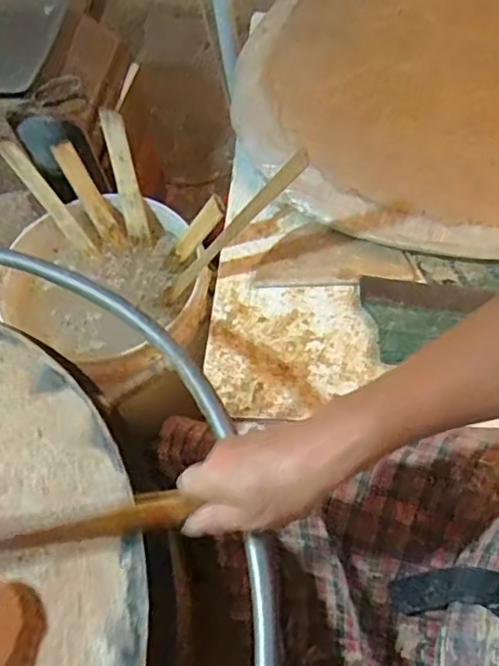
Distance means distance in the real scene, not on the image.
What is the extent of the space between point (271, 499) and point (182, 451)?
307 millimetres

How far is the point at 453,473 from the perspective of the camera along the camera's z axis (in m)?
0.512

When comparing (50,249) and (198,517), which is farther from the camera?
(50,249)

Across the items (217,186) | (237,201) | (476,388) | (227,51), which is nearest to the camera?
(476,388)

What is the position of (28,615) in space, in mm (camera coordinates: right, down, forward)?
(-160, 207, 429)

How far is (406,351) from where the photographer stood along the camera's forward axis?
701 millimetres

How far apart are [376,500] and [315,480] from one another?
18.3 centimetres

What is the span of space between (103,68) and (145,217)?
66.9 centimetres

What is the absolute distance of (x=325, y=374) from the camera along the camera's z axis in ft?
2.355

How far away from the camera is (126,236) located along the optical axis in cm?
90.1

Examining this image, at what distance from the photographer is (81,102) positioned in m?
1.163

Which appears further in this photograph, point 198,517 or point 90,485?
point 90,485

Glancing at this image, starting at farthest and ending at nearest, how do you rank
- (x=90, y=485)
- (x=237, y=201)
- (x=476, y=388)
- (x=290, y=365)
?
(x=237, y=201) → (x=290, y=365) → (x=90, y=485) → (x=476, y=388)

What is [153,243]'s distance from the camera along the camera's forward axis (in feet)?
2.931

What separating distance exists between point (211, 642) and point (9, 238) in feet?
2.473

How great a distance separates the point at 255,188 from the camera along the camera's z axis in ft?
2.889

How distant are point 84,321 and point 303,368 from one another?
0.331 metres

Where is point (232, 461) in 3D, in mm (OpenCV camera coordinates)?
(-10, 87, 389)

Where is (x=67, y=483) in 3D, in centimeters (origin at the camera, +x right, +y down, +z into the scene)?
(-14.8, 12.4, 48.2)

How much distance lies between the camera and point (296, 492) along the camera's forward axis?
37.0cm

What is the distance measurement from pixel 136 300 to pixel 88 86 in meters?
0.728

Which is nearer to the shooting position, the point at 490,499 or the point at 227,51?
the point at 490,499

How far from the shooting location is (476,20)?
917 millimetres
